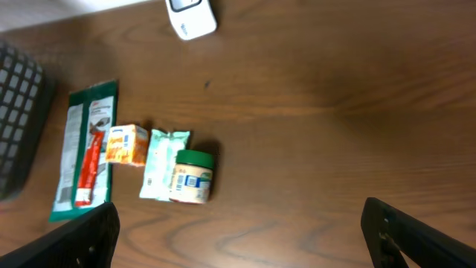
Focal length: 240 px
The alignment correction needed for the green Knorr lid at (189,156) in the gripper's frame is 3.1 in left and 5.0 in down.
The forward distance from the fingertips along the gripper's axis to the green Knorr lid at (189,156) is 10.6 in.
